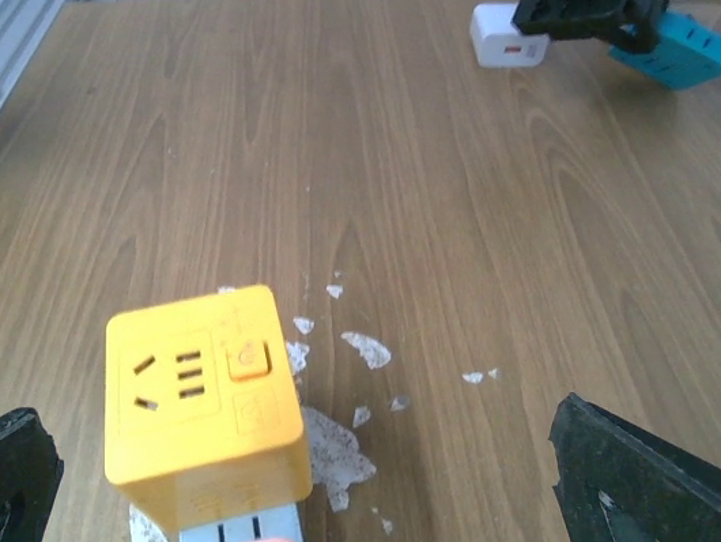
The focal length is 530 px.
Were the photo printed and hung upside down on a wall, which of the plug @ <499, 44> or the yellow cube @ <207, 445> would be seen nearer the floor? Answer: the plug
For an observer way out past the yellow cube @ <207, 445> and the plug, facing the camera, which would be the foreground object, the plug or the yellow cube @ <207, 445>? Answer: the plug
In a depth image where larger numbers mean farther from the camera, which would have the larger value, the yellow cube @ <207, 445> or the plug? Answer: the plug
Which horizontal direction in the image must a gripper holding the yellow cube @ <207, 445> go to deliver it to the plug, right or left? Answer: right
For someone facing the lens head-on, which arm, left or right, could reach the plug without crossing their body? Answer: left
Would shoving the yellow cube @ <207, 445> leftward bring it closer to the middle of the picture? Answer: no
